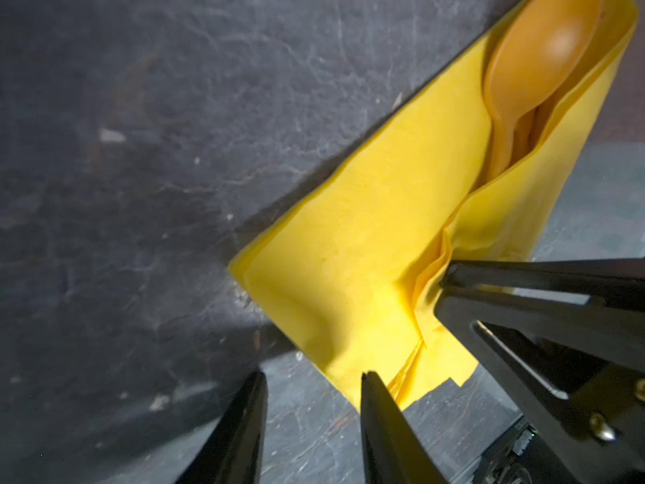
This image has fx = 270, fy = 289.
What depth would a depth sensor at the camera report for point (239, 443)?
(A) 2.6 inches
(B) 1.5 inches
(A)
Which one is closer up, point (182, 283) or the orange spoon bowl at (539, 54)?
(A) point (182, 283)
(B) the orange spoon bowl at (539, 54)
(A)
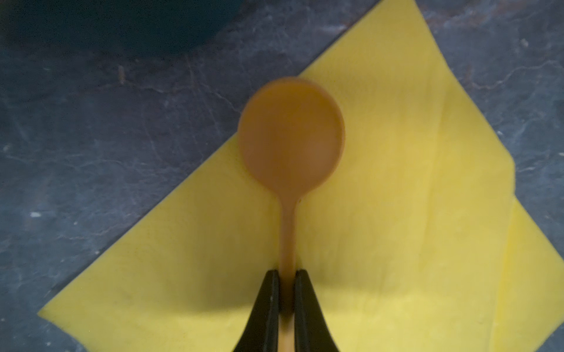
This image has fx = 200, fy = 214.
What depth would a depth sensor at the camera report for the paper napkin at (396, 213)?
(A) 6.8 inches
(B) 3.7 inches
(B)
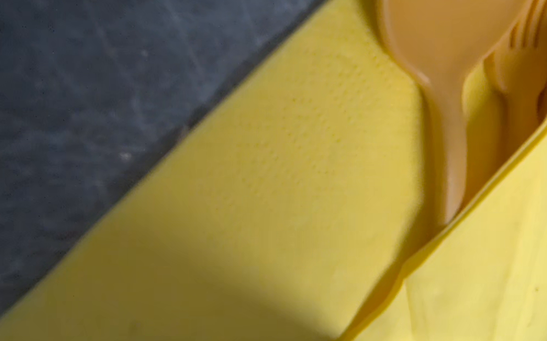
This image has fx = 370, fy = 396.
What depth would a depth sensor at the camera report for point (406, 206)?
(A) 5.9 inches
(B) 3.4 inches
(B)
